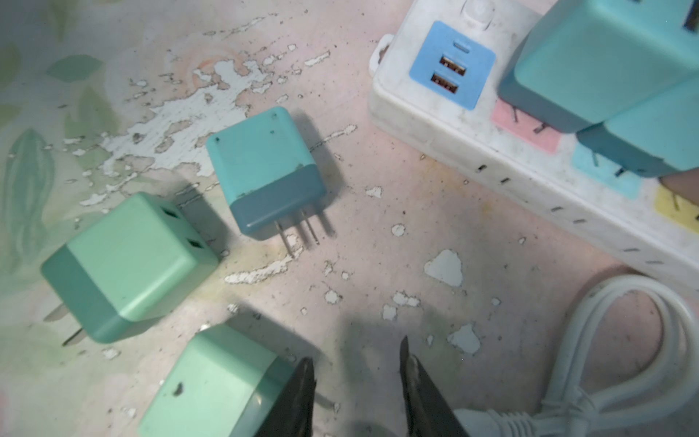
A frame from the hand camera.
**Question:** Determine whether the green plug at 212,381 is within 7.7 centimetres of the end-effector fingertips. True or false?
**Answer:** True.

